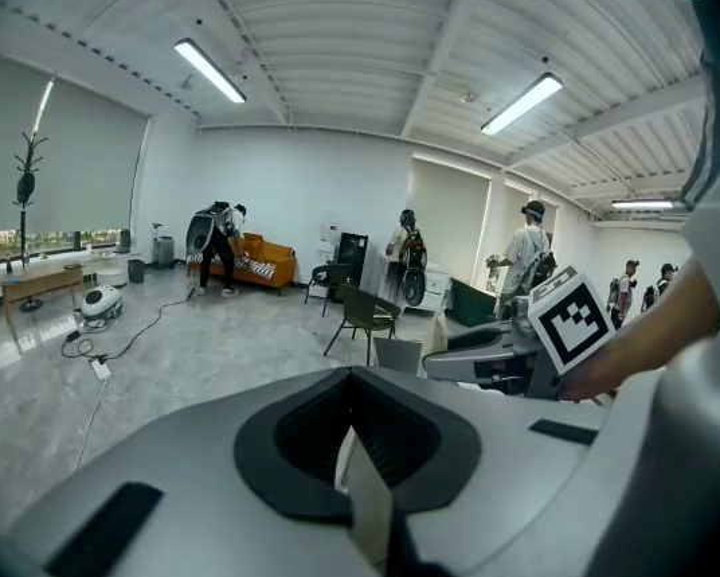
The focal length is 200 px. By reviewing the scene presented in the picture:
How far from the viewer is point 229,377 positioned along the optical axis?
1.157 metres

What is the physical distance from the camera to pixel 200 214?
69.98 inches

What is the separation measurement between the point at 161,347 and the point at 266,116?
11.351ft

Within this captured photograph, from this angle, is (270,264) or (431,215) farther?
(431,215)

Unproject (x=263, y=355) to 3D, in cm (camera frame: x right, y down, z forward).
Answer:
(-75.3, 54.8, 148.1)

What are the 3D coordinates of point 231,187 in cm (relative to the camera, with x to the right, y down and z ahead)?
(-213.9, -167.1, 275.4)

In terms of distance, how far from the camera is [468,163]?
291.5 cm

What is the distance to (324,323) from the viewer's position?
2262 millimetres

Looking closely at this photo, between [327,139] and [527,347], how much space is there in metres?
3.563

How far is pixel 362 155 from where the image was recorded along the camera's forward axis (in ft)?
9.186

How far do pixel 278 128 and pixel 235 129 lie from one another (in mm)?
817

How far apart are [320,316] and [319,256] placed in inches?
38.05

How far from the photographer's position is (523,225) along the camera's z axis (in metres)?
3.235

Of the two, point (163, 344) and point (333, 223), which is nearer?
point (163, 344)

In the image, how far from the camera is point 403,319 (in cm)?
283.9

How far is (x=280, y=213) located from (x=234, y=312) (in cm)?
177.3

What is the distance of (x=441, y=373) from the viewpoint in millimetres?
211

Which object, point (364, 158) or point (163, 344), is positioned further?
point (364, 158)

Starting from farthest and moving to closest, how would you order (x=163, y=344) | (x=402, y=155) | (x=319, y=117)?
1. (x=402, y=155)
2. (x=319, y=117)
3. (x=163, y=344)

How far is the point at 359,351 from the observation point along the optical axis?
1872 mm

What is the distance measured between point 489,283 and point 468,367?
12.801ft

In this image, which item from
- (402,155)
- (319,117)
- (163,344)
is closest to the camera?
(163,344)

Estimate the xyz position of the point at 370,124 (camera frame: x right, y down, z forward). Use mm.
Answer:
(192, -2450, 2490)
